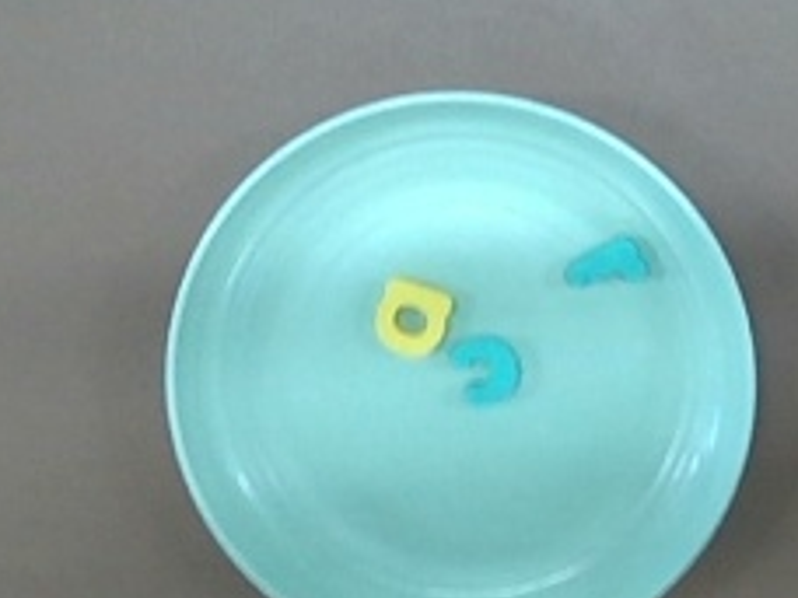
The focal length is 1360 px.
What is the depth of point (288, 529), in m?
0.48
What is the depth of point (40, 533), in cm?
49.8
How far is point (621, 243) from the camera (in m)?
0.46
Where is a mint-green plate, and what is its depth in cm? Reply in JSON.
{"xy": [425, 526], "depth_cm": 48.3}
